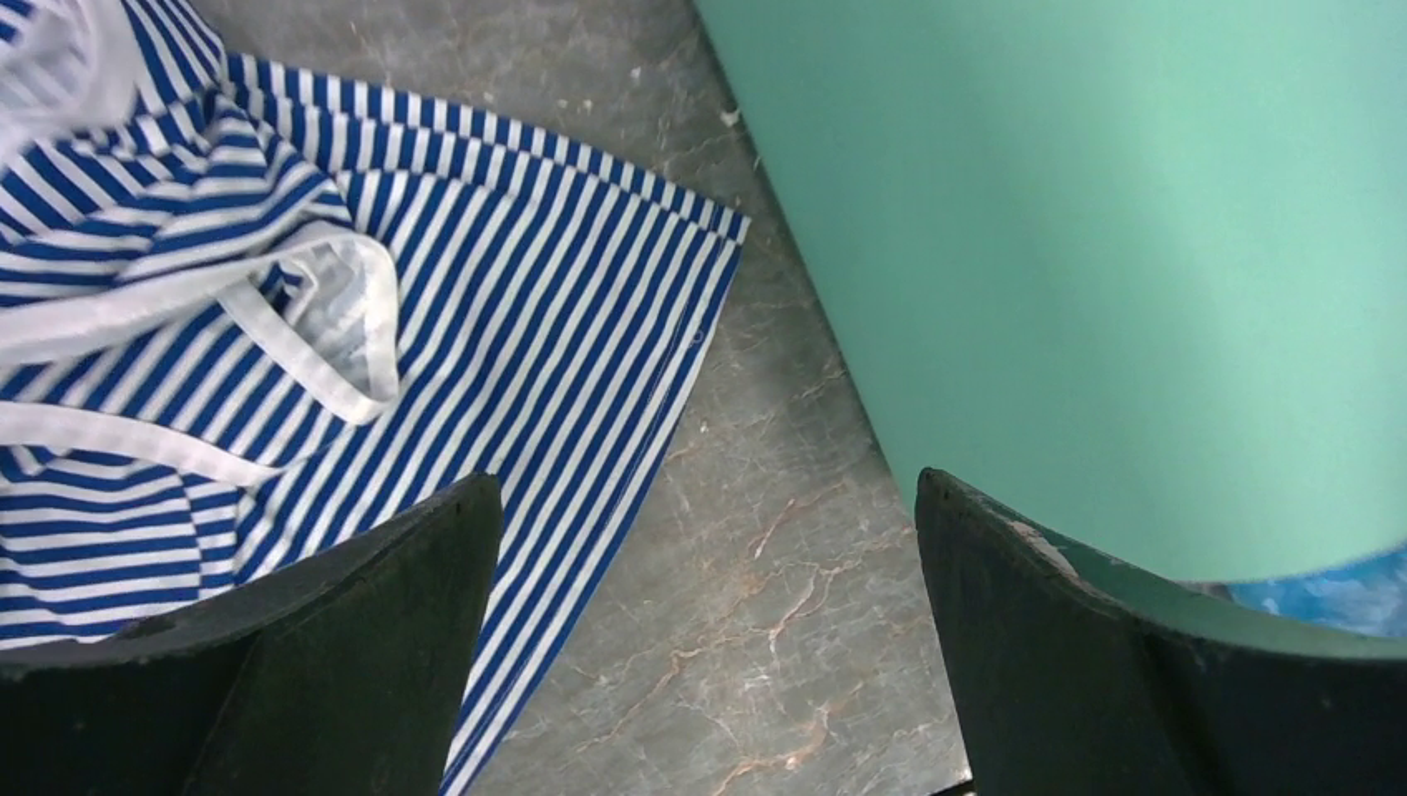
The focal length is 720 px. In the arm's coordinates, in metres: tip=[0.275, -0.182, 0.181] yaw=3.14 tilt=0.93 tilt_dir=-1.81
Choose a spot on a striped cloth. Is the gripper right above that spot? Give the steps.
Striped cloth: at (359, 297)
Spot straight below the gripper: (593, 449)
Error right in the image ≈ -0.090 m
Error up in the image ≈ 0.060 m
Image right, in the arm's axes = (cos(yaw), sin(yaw)) = (cos(3.14), sin(3.14)) = (-1.000, 0.002)
Image up, in the arm's axes = (-sin(yaw), cos(yaw)) = (-0.002, -1.000)
Move = error right × image right + error up × image up = -0.090 × (-1.000, 0.002) + 0.060 × (-0.002, -1.000) = (0.090, -0.060) m
Goal = tip + move = (0.275, -0.182) + (0.090, -0.060) = (0.365, -0.242) m
Distance to move = √(0.090² + (-0.060)²) = 0.108 m
Lined up (within 0.02 m)? 0.108 ≥ 0.02, so no
